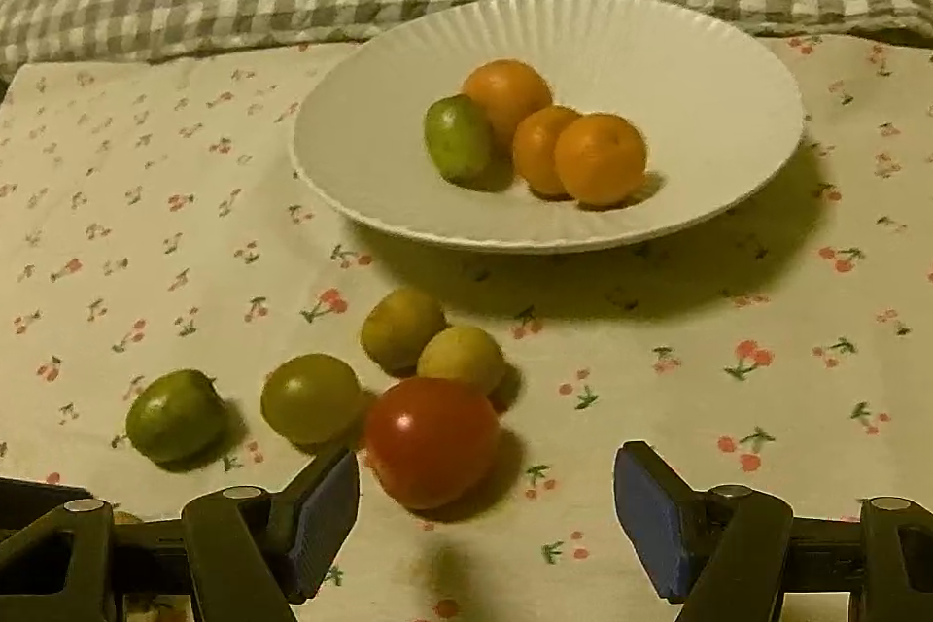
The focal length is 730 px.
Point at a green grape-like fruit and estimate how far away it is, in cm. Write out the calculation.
Location: (313, 398)
Opposite edges: (274, 430), (354, 372)
Span in the image = sqrt((354 - 274)**2 + (430 - 372)**2) = 99 px
Physical span ~ 3.1 cm
Depth = focal length * physical span / span in the image = 730 * 3.1 / 99 = 22.9 cm
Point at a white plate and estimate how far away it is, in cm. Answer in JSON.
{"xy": [720, 80], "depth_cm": 30.9}
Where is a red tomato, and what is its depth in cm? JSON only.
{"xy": [433, 440], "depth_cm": 18.6}
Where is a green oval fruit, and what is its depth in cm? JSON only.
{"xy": [176, 414], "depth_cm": 21.2}
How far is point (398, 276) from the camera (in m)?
0.278
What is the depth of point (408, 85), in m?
0.341
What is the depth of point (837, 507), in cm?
18.2
